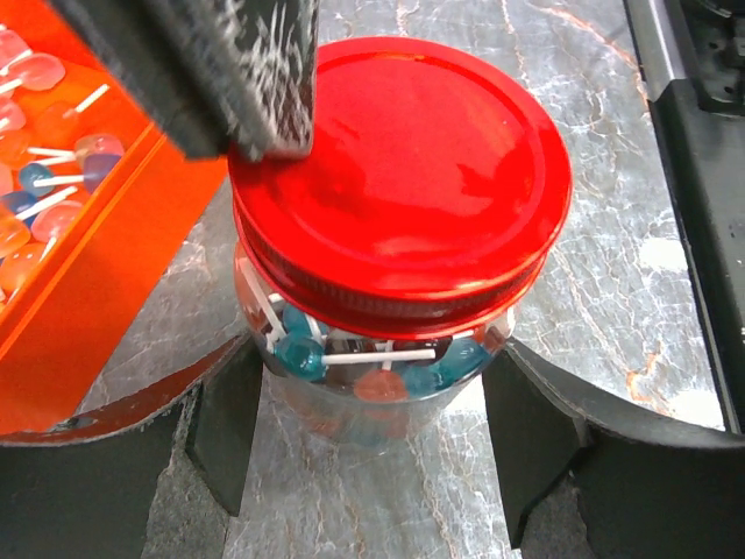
Q1. left/right distance from the fingertips to the orange tray at x=63, y=325
Roughly is fine.
A1. 108 millimeters left.

Q2. The red lid at x=420, y=216, left or right of the fingertips, and how much? Roughly is fine.
A2. 8 millimeters right.

Q3. Given the gripper's current pointing direction, how far ahead of the fingertips is the orange tray at x=63, y=325? Roughly is fine.
A3. About 8 millimeters.

